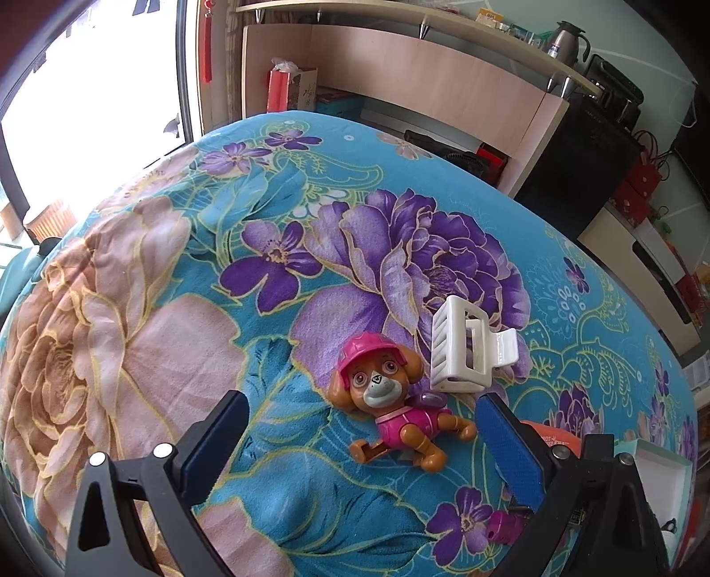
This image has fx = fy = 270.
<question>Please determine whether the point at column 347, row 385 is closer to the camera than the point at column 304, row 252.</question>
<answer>yes</answer>
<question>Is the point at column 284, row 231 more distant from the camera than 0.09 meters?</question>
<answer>yes</answer>
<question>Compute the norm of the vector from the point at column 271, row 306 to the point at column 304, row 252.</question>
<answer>about 0.047 meters</answer>
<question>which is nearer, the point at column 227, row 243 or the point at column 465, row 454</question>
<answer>the point at column 465, row 454</answer>
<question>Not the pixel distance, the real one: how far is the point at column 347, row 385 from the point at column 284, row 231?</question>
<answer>about 0.121 meters</answer>
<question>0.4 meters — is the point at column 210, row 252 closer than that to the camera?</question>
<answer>yes</answer>
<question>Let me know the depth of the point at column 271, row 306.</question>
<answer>about 0.159 meters</answer>
